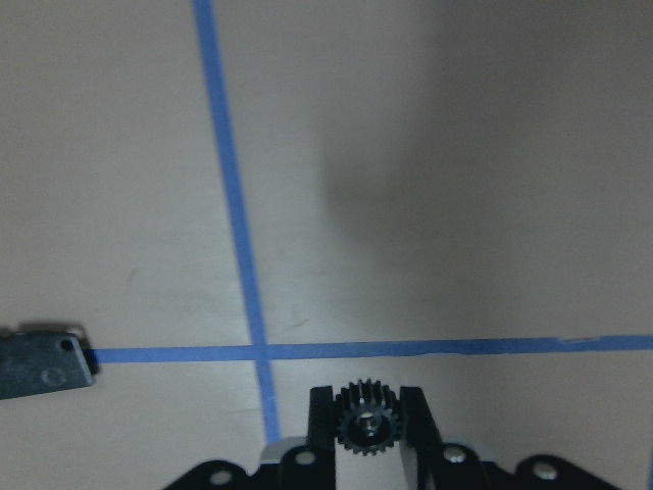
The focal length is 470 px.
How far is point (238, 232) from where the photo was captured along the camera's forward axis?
251 mm

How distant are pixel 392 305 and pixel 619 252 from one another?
126 mm

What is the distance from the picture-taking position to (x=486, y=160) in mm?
240

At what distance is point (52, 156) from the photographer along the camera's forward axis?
0.787 feet

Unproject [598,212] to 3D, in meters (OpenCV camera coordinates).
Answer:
(0.142, -0.018, 0.249)

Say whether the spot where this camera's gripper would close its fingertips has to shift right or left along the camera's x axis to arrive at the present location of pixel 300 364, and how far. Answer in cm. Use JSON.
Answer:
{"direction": "left", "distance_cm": 2.9}

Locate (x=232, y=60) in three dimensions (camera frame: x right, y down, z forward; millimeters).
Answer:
(-46, -89, 226)

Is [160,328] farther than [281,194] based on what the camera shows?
Yes

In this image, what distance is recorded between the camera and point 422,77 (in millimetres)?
228

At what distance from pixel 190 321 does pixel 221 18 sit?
0.157 meters

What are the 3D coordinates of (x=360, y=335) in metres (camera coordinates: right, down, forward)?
(0.018, 0.050, 0.270)

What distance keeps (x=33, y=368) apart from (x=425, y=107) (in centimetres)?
25.9

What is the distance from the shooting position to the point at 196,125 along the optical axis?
9.26 inches

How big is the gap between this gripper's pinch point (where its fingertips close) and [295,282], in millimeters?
111

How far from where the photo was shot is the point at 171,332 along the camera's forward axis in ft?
0.881

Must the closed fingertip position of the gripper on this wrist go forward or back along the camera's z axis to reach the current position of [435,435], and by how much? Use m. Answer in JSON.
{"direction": "back", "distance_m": 0.037}

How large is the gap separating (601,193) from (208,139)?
204 millimetres

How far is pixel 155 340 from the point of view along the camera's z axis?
0.270m

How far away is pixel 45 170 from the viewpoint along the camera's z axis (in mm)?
242

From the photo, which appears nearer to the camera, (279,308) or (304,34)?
(304,34)

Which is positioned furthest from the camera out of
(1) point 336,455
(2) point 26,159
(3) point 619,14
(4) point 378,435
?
(2) point 26,159

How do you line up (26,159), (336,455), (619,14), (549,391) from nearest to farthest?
(336,455) < (619,14) < (26,159) < (549,391)

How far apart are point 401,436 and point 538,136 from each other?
0.172 metres

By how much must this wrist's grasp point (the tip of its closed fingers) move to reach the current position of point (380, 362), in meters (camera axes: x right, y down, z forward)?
(0.017, 0.010, 0.116)

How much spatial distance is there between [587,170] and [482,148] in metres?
0.056

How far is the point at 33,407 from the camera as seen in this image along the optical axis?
0.286 meters
